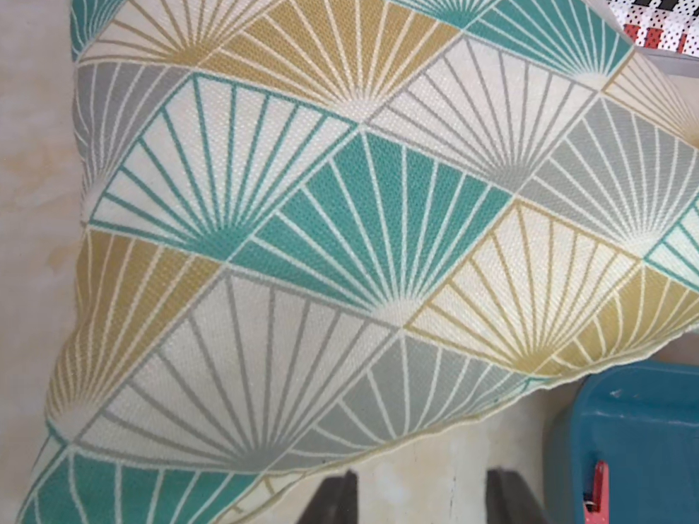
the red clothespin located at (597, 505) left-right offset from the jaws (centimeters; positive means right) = +11
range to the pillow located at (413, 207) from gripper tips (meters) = 0.12
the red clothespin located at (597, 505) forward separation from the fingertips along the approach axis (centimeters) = 13
